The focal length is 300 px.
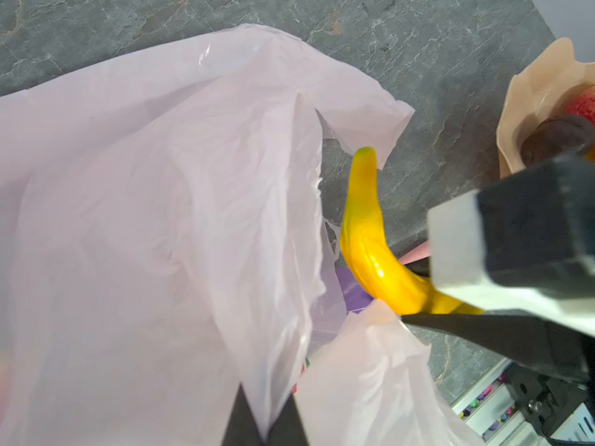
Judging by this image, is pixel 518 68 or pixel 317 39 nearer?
pixel 317 39

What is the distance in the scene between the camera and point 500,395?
36.2 centimetres

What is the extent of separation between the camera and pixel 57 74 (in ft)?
0.842

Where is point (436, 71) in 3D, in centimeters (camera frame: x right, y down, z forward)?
(17.1, -18.1, 40.1)

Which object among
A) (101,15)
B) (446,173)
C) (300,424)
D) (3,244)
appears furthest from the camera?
(446,173)

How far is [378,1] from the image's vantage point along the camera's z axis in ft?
1.274

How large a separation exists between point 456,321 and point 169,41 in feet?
1.109

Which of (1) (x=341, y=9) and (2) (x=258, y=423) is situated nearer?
(2) (x=258, y=423)

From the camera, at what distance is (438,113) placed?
39.3 centimetres

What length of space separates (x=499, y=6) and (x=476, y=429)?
1.658ft

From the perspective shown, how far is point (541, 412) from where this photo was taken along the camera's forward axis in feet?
1.179

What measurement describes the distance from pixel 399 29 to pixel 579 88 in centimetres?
21.5

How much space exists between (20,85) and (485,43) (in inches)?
21.90

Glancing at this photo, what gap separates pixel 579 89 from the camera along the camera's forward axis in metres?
0.396

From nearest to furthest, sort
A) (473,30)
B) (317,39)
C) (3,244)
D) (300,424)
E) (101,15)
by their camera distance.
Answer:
(300,424) → (3,244) → (101,15) → (317,39) → (473,30)

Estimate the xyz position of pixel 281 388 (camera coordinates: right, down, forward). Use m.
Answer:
(-0.005, 0.043, 0.085)

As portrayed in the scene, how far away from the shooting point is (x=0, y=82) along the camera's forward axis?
9.48 inches

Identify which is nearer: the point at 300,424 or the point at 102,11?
the point at 300,424

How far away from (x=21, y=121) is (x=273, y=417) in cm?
32.8

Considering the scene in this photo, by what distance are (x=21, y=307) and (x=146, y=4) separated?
0.306 meters

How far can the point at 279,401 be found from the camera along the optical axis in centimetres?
7.9

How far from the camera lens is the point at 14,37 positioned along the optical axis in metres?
0.249

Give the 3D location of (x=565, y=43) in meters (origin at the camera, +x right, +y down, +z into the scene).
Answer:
(0.288, -0.185, 0.365)
